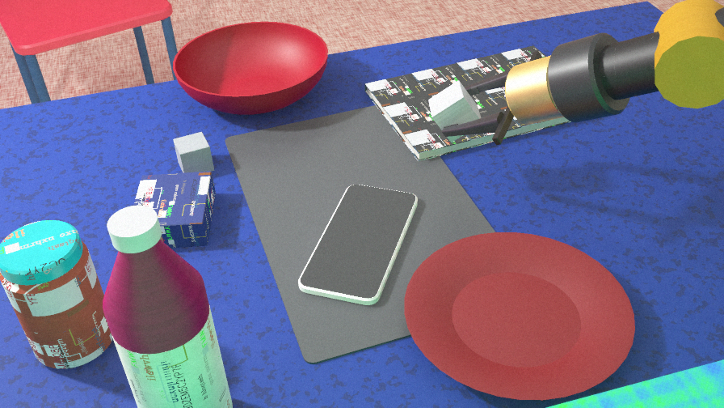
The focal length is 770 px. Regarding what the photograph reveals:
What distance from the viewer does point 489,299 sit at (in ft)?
2.24

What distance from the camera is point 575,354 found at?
2.059 feet

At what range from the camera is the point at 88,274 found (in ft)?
2.01

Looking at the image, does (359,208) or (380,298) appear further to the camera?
(359,208)

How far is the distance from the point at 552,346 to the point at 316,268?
0.22 meters

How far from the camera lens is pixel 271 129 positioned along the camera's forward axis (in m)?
0.92

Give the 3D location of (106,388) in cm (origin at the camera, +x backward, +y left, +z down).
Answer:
(-63.1, 21.0, 15.1)

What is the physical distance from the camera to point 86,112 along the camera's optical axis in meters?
0.97

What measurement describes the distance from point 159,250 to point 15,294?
181 mm

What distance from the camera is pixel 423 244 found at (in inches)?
29.48

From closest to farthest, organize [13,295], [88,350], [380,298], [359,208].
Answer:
[13,295] < [88,350] < [380,298] < [359,208]

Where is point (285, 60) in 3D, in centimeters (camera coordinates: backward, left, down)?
(-102.2, 10.1, -19.0)

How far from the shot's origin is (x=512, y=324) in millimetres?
659

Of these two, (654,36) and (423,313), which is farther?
(423,313)

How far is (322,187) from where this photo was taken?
0.82m

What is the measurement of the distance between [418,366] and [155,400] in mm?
217

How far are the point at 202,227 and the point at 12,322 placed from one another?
188 millimetres
